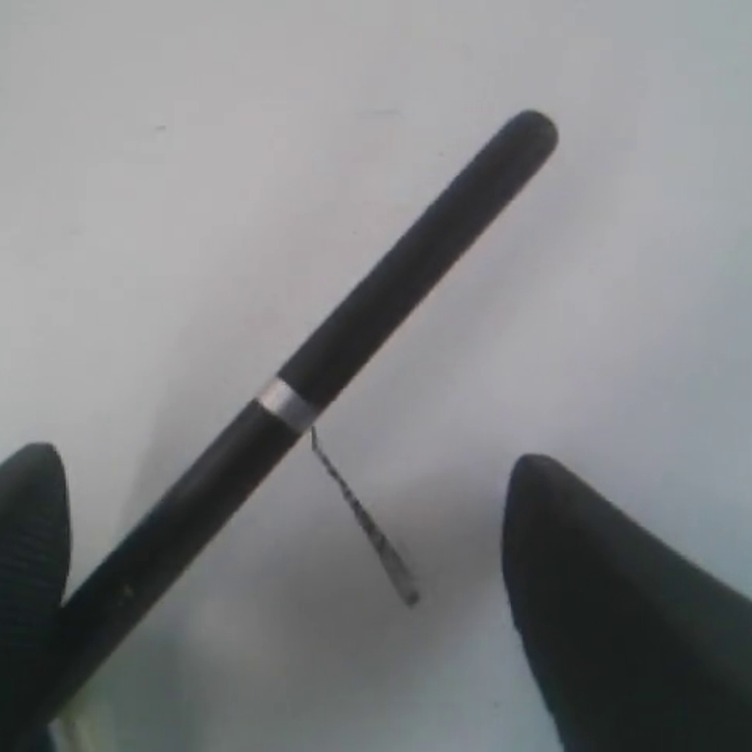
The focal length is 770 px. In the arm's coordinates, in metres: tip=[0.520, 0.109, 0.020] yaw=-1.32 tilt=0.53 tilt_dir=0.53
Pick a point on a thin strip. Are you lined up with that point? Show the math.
Thin strip: at (364, 525)
Spot straight below the gripper: (301, 531)
Error right in the picture ≈ 0.012 m
Error up in the picture ≈ 0.001 m
Picture right, in the arm's axes = (cos(yaw), sin(yaw)) = (cos(-1.32), sin(-1.32)) = (0.248, -0.969)
Picture up, in the arm's axes = (-sin(yaw), cos(yaw)) = (0.969, 0.248)
Move = error right × picture right + error up × picture up = 0.012 × (0.248, -0.969) + 0.001 × (0.969, 0.248) = (0.004, -0.011) m
New position = tip + move = (0.520, 0.109) + (0.004, -0.011) = (0.524, 0.098) m
Distance to move = √(0.004² + (-0.011)²) = 0.012 m
Lined up (within 0.02 m)? 0.012 < 0.02, so yes
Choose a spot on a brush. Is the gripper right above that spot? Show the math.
Brush: at (304, 386)
Spot straight below the gripper: (301, 531)
Error right in the picture ≈ 0.005 m
Error up in the picture ≈ 0.023 m
Picture right, in the arm's axes = (cos(yaw), sin(yaw)) = (cos(-1.32), sin(-1.32)) = (0.248, -0.969)
Picture up, in the arm's axes = (-sin(yaw), cos(yaw)) = (0.969, 0.248)
Move = error right × picture right + error up × picture up = 0.005 × (0.248, -0.969) + 0.023 × (0.969, 0.248) = (0.024, 0.001) m
New position = tip + move = (0.520, 0.109) + (0.024, 0.001) = (0.544, 0.110) m
Distance to move = √(0.024² + 0.001²) = 0.024 m
Lined up (within 0.02 m)? 0.024 ≥ 0.02, so no
